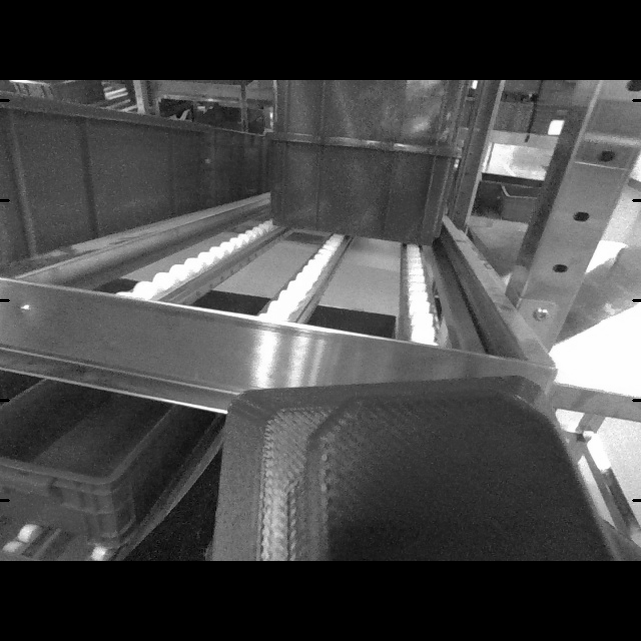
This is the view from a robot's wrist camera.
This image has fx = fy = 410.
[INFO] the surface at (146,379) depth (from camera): 37.5 centimetres.
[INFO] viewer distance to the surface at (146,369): 35.8 centimetres.
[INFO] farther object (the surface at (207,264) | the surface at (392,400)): The surface at (207,264).
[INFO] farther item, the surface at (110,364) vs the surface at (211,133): The surface at (211,133).
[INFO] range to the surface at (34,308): 35.4 centimetres.
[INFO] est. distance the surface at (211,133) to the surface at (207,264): 37.9 centimetres.
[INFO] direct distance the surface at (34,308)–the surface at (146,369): 11.0 centimetres.
